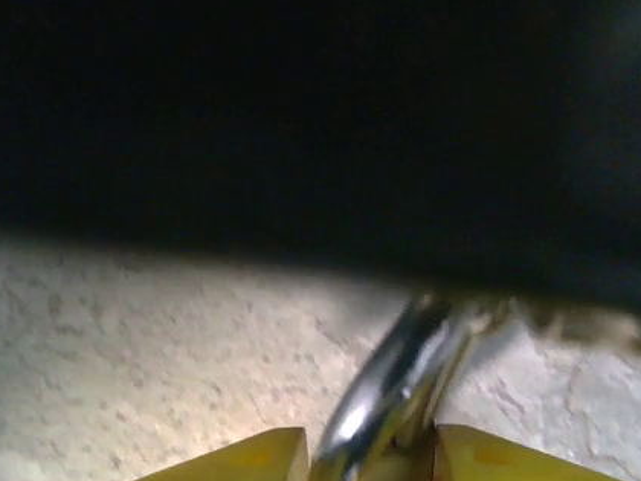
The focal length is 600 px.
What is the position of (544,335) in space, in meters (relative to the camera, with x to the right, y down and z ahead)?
(0.048, 0.020, 0.127)

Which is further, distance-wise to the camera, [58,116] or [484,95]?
[484,95]

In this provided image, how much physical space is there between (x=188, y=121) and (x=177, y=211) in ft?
0.046

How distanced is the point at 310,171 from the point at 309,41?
0.069 ft

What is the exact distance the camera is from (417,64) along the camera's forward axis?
10.4 centimetres

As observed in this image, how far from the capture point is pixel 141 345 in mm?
96

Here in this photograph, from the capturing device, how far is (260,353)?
0.340 ft

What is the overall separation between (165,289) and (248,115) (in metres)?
0.030

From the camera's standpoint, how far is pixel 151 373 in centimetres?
9.8

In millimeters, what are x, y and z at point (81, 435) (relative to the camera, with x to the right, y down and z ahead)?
(-37, 30, 95)

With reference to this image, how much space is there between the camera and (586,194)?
12.4cm

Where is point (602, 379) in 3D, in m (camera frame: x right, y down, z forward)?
(0.066, 0.032, 0.136)

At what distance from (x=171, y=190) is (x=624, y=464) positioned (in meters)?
0.129

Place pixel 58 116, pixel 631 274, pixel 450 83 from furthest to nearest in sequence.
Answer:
1. pixel 631 274
2. pixel 450 83
3. pixel 58 116

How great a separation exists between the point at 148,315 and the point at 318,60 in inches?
1.92

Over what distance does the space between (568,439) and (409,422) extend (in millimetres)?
61

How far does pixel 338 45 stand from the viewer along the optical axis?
9.8 centimetres

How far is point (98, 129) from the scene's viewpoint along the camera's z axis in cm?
8.8

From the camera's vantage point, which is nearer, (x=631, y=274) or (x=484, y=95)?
(x=484, y=95)

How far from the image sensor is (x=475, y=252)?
11.6 centimetres

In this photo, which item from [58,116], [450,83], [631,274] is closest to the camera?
[58,116]

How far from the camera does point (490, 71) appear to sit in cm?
11.0
